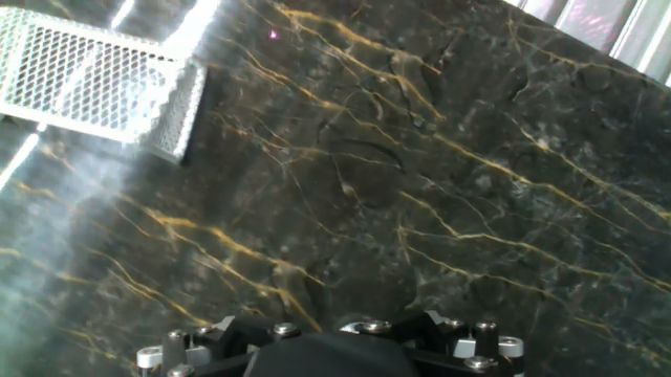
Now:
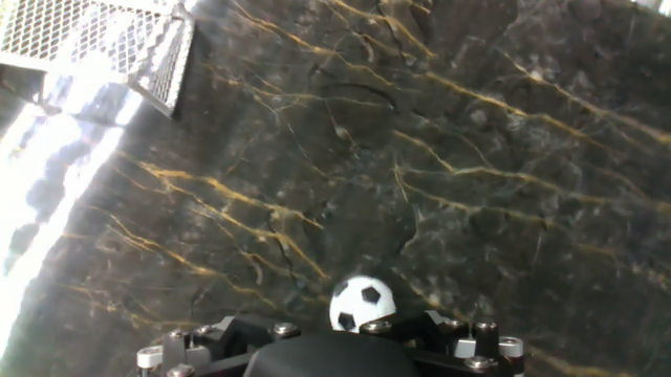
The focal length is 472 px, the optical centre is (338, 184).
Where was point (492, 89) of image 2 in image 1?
[498, 155]
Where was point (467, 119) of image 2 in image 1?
[472, 184]
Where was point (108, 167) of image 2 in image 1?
[113, 211]
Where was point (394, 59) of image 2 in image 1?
[403, 118]
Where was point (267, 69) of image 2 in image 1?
[277, 121]
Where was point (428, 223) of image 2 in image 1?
[429, 287]
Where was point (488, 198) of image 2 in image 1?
[489, 265]
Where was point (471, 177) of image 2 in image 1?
[473, 243]
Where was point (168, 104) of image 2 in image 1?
[176, 153]
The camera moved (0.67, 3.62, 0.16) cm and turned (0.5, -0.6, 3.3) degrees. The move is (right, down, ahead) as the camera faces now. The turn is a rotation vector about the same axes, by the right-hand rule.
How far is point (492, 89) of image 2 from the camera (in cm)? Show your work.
In image 1: (498, 155)
Lens distortion: small
Without the rotation = (498, 155) rotated by (-0.5, 0.6, -3.3) degrees = (502, 150)
Parallax in y = 150 - 89 = 61 px
Pixels from centre = 150 - 184 = -34 px
Depth = (focal length × move down - pixels from centre × move ahead) / parallax = (472 × 3.62 - (-34) × 0.16) / 61 = (1708.64 - (-5.44)) / 61 = 1714.08 / 61 = 28.1 cm
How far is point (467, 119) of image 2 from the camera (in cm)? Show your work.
In image 1: (472, 184)
Lens distortion: small
Without the rotation = (472, 184) rotated by (-0.5, 0.6, -3.3) degrees = (477, 180)
Parallax in y = 180 - 119 = 61 px
Pixels from centre = 180 - 184 = -4 px
Depth = (focal length × move down - pixels from centre × move ahead) / parallax = (472 × 3.62 - (-4) × 0.16) / 61 = (1708.64 - (-0.64)) / 61 = 1709.28 / 61 = 28.0 cm
